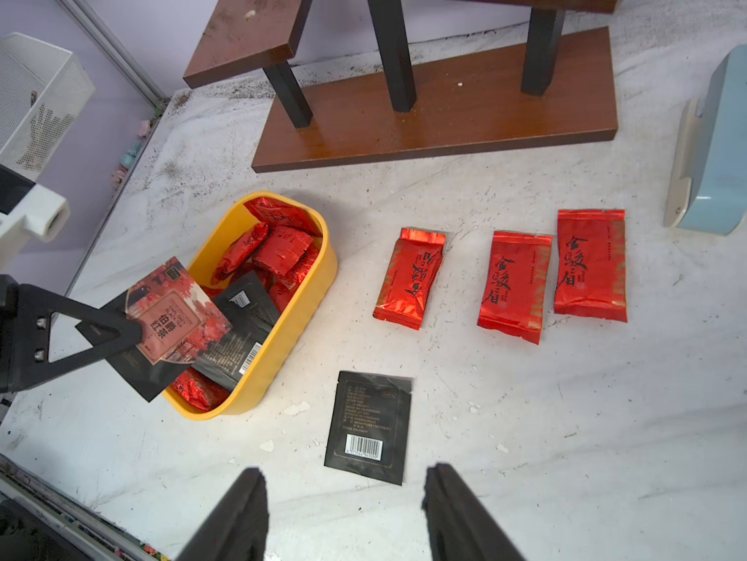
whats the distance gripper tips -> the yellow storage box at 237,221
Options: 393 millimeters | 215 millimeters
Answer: 393 millimeters
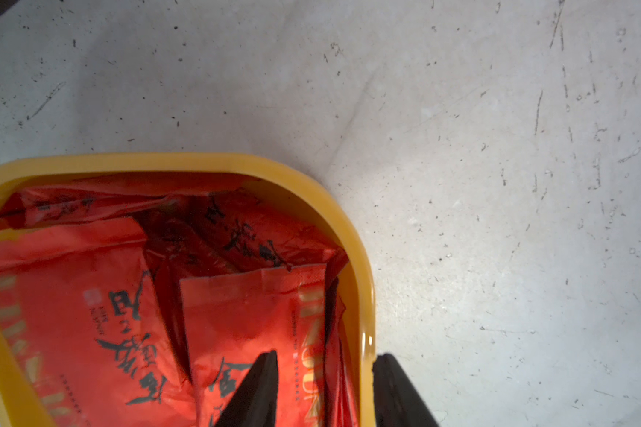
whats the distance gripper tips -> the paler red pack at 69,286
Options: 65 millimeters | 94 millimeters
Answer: 94 millimeters
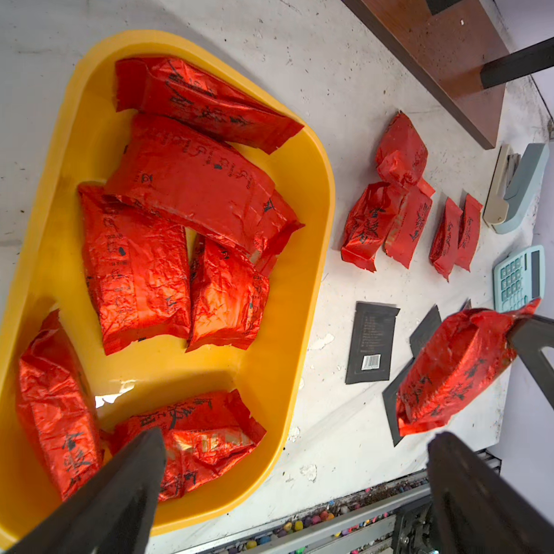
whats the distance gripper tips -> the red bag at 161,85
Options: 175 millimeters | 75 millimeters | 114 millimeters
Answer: 175 millimeters
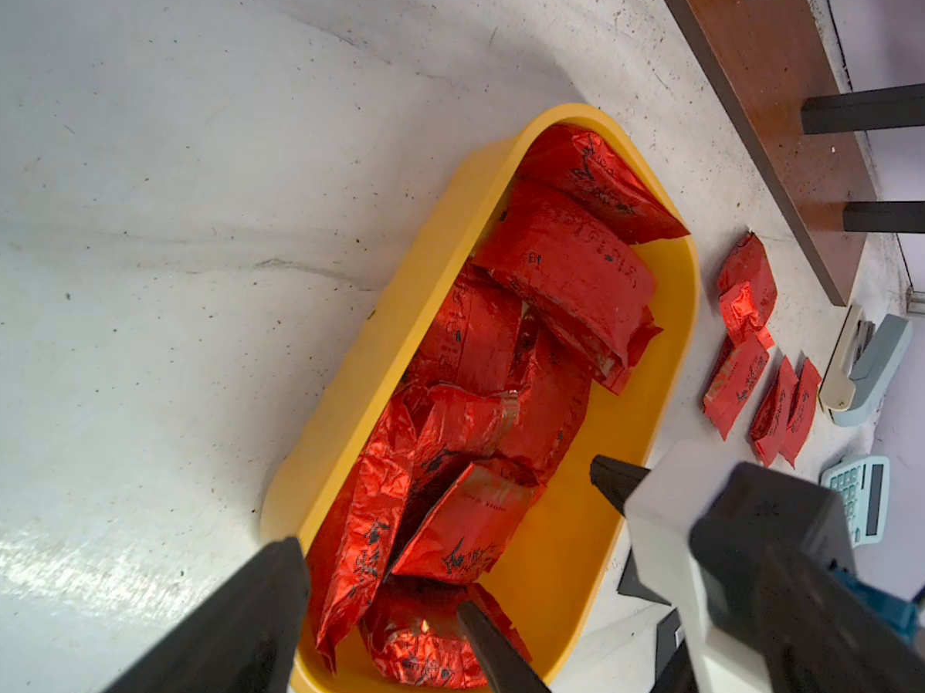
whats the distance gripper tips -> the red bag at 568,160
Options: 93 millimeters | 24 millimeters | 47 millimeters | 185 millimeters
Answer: 185 millimeters
